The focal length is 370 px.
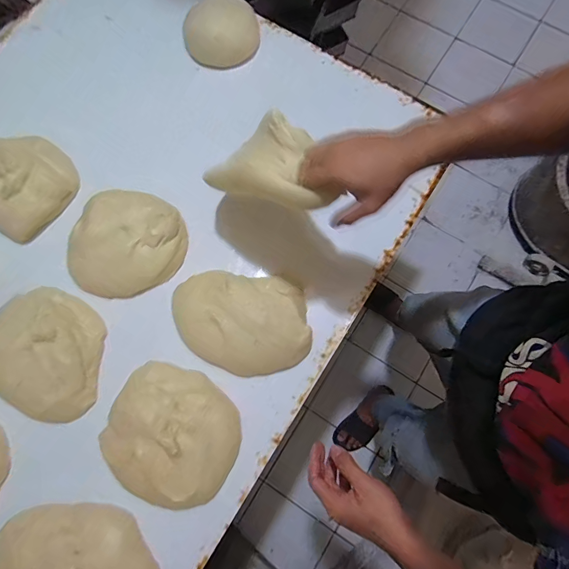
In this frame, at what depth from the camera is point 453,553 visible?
905mm

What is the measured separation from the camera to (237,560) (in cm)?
130.8

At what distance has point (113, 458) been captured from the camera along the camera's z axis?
0.612 m

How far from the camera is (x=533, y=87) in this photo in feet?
1.147

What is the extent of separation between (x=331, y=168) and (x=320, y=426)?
46.85 inches

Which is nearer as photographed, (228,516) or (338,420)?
(228,516)

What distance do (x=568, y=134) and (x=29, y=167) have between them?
32.49 inches

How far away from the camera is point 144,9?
80.8 centimetres

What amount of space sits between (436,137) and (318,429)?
1.234 meters

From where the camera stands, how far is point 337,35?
1.144 m

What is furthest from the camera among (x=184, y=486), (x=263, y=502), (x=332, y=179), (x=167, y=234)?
(x=263, y=502)

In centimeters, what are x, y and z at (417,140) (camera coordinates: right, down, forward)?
(14.6, -15.8, 41.0)

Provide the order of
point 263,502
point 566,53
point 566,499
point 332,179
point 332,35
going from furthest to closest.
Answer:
point 566,53
point 263,502
point 332,35
point 332,179
point 566,499

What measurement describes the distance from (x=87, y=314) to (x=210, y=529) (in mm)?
437

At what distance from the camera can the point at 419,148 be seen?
16.11 inches

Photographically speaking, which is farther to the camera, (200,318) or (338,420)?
(338,420)

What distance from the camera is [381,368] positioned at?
144.3 centimetres

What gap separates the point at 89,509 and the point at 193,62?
904mm

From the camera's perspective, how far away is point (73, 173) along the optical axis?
0.755 m

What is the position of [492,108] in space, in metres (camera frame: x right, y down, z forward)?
(0.206, -0.174, 0.369)

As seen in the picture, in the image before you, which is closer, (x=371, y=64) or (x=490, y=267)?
(x=490, y=267)

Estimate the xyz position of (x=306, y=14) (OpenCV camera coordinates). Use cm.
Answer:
(6.5, -78.7, 108.3)

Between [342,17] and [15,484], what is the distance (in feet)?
4.620
